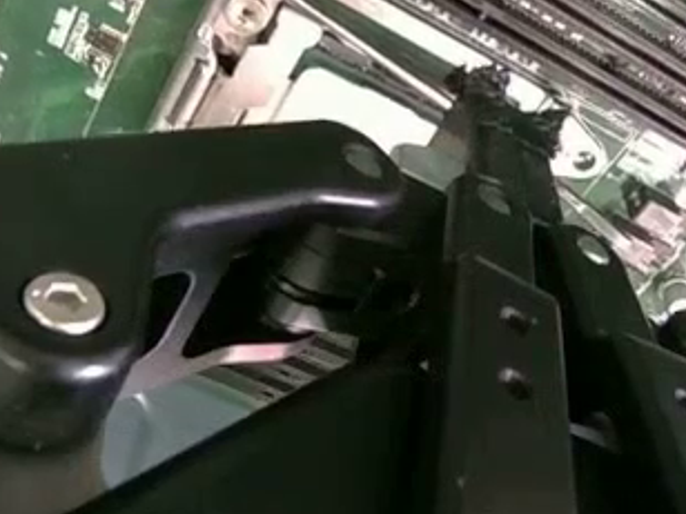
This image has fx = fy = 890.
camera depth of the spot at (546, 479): 7 cm
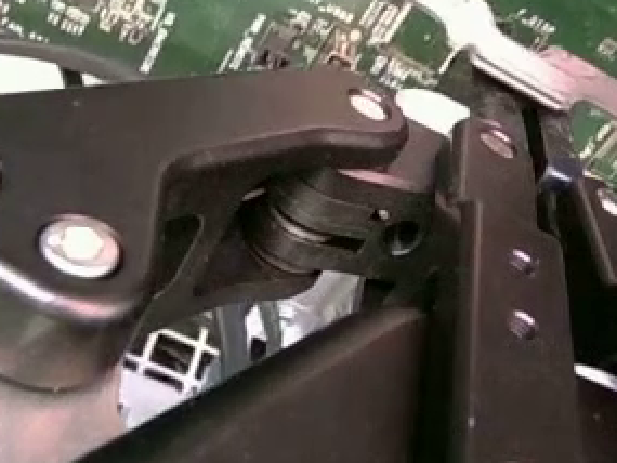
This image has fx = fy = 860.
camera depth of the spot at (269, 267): 11 cm
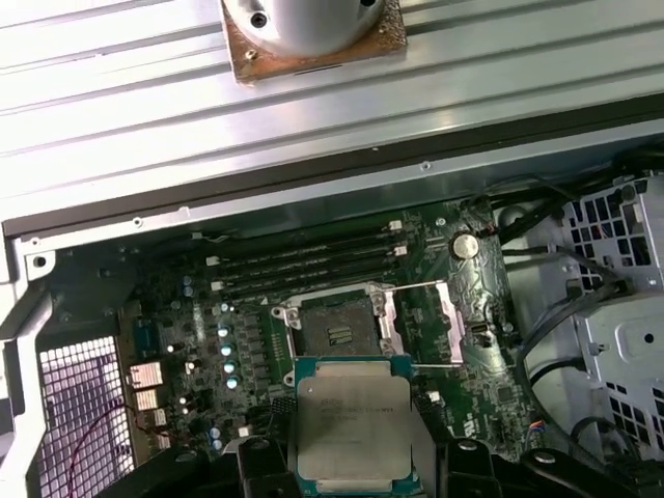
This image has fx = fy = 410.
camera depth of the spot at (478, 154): 19 cm
